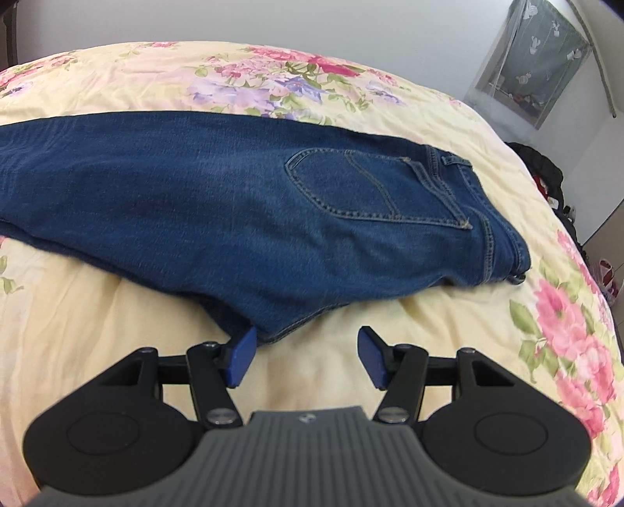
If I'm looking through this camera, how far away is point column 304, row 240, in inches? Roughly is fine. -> Estimated at 9 inches.
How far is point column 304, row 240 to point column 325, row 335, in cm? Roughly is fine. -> It comes to 7 centimeters.
